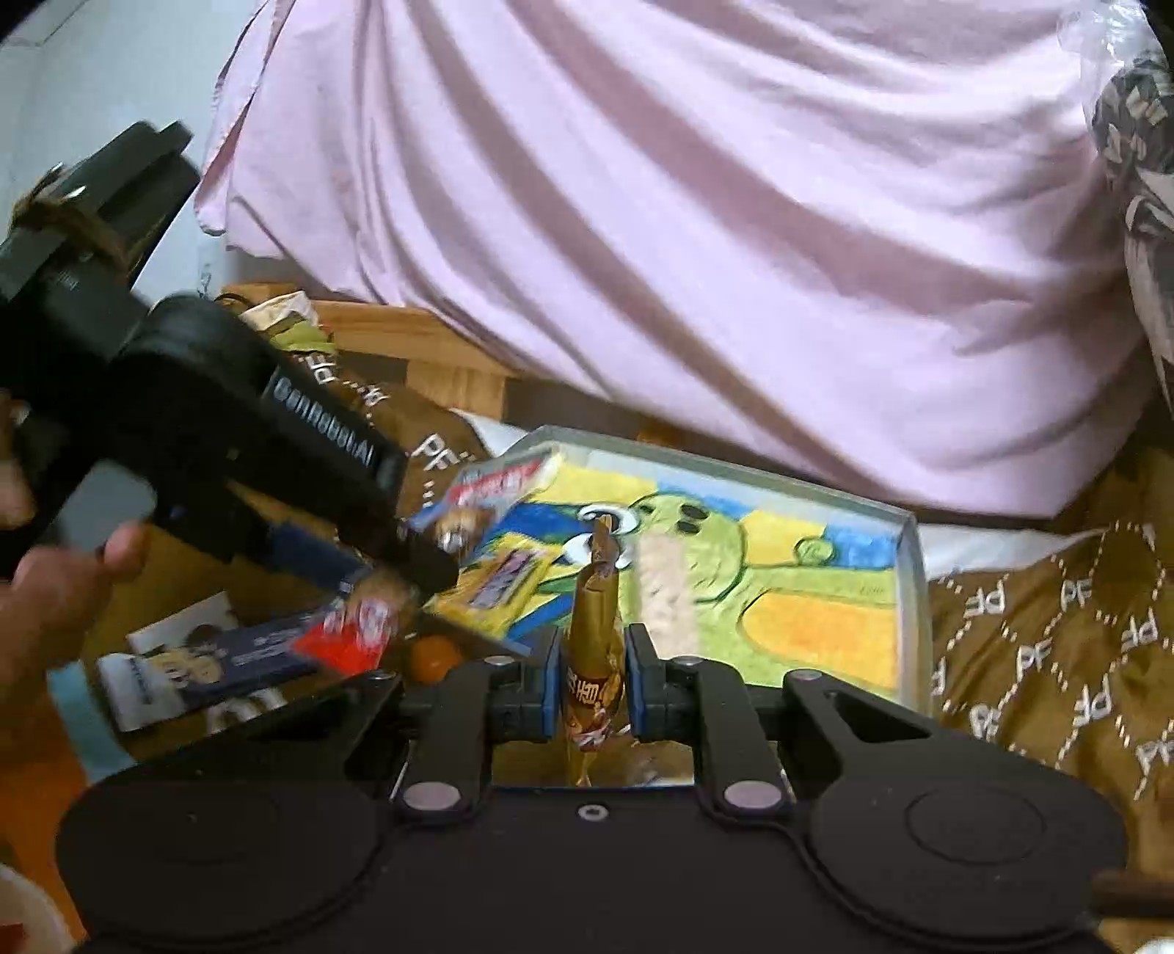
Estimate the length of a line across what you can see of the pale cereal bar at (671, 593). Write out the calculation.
True size: about 3.4 cm
Edge pixels: (639, 599), (690, 590)
Size in pixels = sqrt((690 - 639)^2 + (599 - 590)^2) = 52 px
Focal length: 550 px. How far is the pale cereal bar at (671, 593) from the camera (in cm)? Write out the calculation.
Distance = focal length * true size / size in pixels = 550 * 3.4 / 52 = 36.0 cm
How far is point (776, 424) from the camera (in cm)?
46.2
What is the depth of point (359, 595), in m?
0.208
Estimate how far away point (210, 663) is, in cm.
23.7
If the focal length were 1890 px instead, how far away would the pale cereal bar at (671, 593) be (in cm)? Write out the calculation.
Distance = focal length * true size / size in pixels = 1890 * 3.4 / 52 = 123.6 cm
